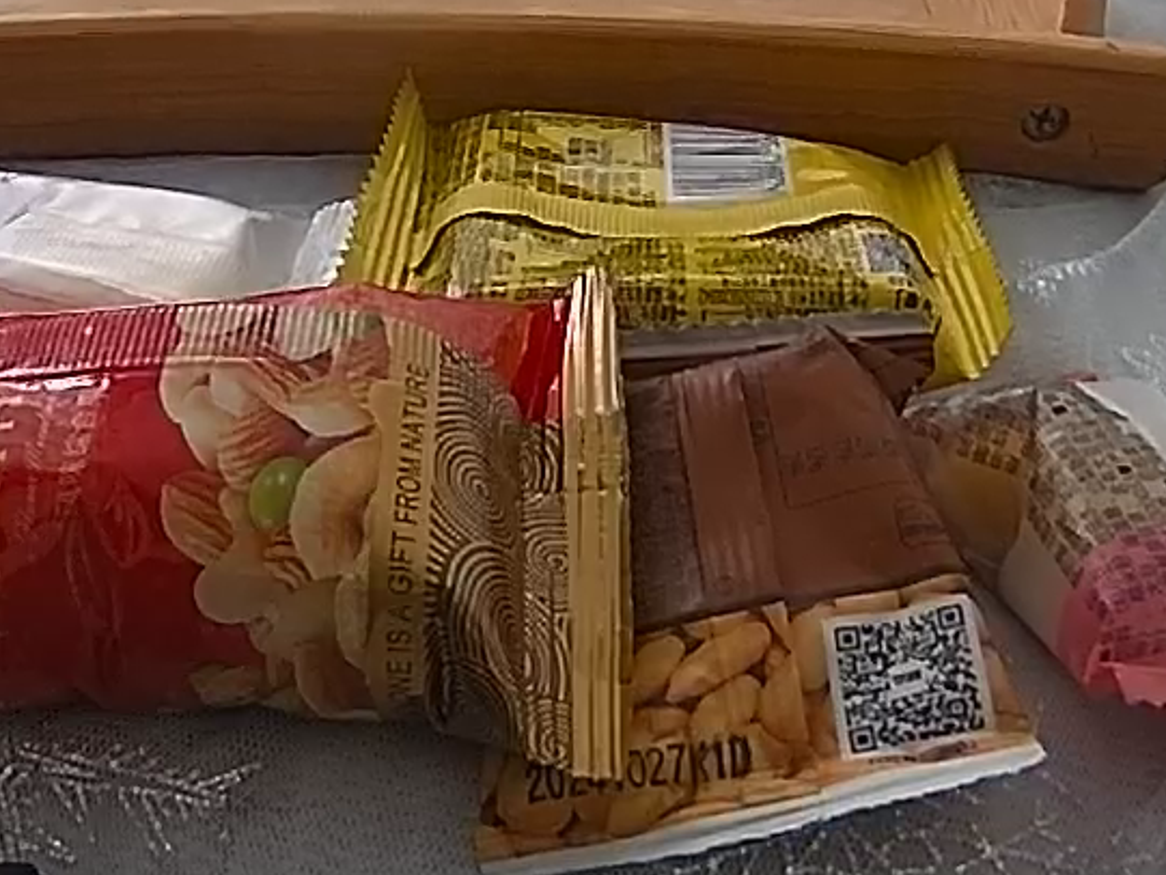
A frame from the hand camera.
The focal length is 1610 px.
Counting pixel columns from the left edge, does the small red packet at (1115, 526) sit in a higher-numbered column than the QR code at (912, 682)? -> yes
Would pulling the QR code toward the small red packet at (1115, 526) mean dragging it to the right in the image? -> yes
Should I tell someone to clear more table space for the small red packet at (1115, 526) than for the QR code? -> yes
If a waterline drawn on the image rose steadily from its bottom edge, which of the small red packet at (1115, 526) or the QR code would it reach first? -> the QR code
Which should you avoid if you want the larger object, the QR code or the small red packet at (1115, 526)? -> the QR code
